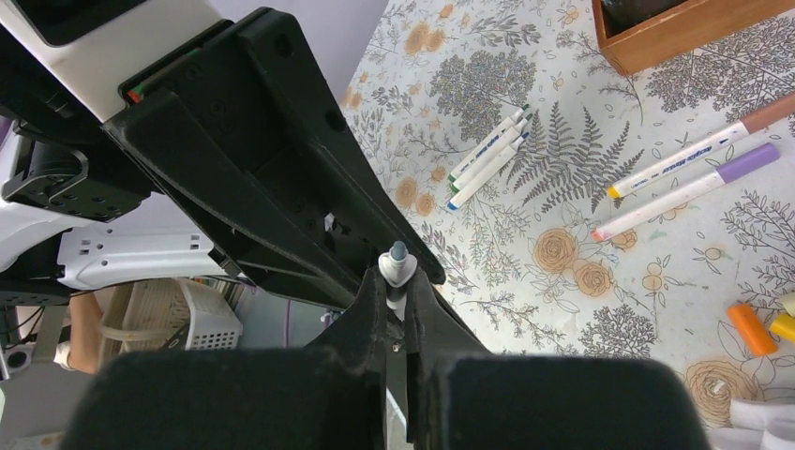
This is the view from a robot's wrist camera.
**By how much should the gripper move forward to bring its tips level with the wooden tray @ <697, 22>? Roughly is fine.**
The wooden tray @ <697, 22>: 21 cm.

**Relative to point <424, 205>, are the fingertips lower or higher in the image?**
The fingertips are lower in the image.

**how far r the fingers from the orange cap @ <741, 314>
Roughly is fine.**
The gap is 23 cm.

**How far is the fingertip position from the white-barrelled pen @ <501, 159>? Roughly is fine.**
It's 29 cm.

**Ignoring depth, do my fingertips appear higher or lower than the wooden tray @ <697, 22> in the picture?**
In the picture, the fingertips appear lower than the wooden tray @ <697, 22>.

